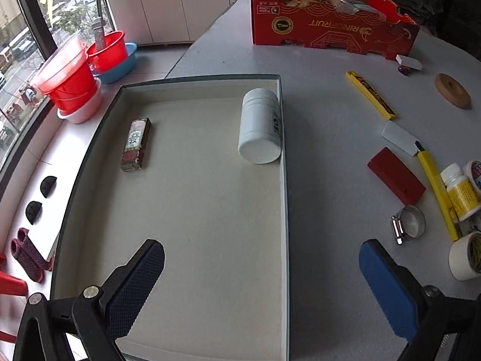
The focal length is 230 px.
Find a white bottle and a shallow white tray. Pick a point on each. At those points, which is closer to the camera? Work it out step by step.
White bottle: at (259, 144), depth ≈ 20.0 cm
Shallow white tray: at (215, 312), depth ≈ 16.0 cm
Compare the depths: 16.0 < 20.0
Closer: shallow white tray
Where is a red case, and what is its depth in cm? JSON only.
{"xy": [385, 165], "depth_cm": 22.1}
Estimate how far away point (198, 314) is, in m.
0.159
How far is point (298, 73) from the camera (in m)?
0.310
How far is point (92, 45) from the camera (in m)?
1.034
